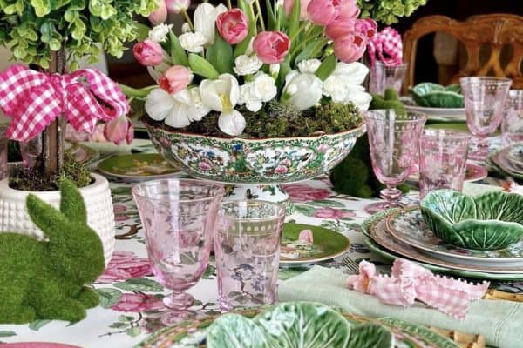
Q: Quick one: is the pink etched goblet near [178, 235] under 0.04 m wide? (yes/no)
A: No.
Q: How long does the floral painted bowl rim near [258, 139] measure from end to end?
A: 0.33 m, roughly.
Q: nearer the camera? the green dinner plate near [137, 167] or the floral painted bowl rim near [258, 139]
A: Looks like the floral painted bowl rim.
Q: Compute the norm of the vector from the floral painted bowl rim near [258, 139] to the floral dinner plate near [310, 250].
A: I get 0.18 m.
